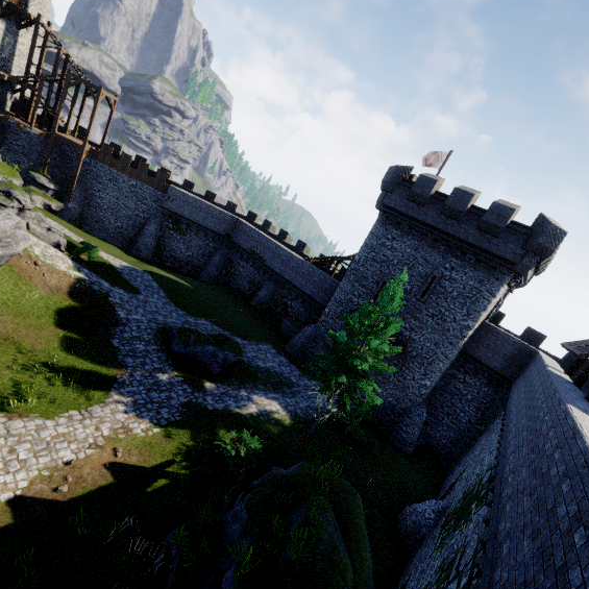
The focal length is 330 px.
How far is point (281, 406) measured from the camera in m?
20.8

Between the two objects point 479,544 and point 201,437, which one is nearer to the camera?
point 479,544

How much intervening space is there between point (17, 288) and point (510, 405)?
24965 millimetres

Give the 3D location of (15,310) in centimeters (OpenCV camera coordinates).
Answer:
(-1371, 77, 1587)

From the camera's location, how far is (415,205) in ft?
79.0

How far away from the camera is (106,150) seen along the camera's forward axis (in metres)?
35.3

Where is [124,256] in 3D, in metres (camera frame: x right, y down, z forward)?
(-17.21, -3.77, 33.23)

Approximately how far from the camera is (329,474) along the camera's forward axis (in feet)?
46.5

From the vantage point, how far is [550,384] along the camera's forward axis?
1156cm

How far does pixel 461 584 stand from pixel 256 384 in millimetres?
15392

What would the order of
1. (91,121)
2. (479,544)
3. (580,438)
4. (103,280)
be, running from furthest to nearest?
(91,121) > (103,280) > (479,544) > (580,438)

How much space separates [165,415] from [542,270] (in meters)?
30.6

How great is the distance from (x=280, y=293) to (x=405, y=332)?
47.9ft

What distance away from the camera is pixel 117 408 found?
1445cm

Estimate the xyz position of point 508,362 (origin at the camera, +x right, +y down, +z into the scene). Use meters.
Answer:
(14.40, 4.60, 22.94)

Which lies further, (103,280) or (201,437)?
(103,280)

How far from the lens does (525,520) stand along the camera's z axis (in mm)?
5719

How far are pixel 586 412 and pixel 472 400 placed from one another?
17.4 m

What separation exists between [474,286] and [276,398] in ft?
48.6

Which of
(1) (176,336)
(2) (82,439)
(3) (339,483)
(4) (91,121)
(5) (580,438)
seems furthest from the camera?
(4) (91,121)

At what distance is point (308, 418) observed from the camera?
20975 millimetres

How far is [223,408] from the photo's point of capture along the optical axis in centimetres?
1775

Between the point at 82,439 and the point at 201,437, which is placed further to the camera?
the point at 201,437
